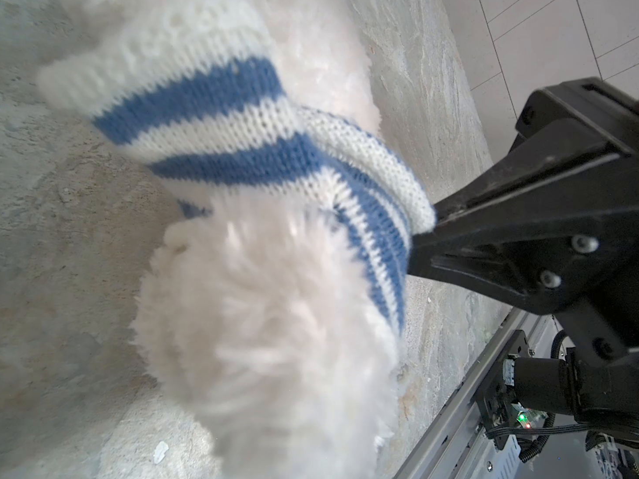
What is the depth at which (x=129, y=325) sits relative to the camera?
148 millimetres

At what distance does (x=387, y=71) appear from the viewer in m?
0.41

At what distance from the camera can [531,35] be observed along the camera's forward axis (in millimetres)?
619

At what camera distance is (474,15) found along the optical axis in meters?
0.67

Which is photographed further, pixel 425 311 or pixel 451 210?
pixel 425 311

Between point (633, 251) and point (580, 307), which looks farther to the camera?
point (580, 307)

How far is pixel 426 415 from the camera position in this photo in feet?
1.02

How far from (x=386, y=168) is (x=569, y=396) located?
435 millimetres

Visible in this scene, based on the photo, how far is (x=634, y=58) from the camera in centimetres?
54.6

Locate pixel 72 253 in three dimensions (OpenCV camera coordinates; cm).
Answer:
(-12.7, 0.6, 13.8)

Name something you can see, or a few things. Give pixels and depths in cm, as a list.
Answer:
- shirt [240, 125]: 6.2 cm

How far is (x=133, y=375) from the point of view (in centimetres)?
14.5

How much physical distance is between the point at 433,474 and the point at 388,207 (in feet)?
1.03

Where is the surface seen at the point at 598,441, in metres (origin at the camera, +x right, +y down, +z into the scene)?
(0.549, 0.375, 0.623)

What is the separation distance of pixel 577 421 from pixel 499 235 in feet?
1.29

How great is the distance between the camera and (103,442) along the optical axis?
130 mm

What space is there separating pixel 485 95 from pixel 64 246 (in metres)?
0.79
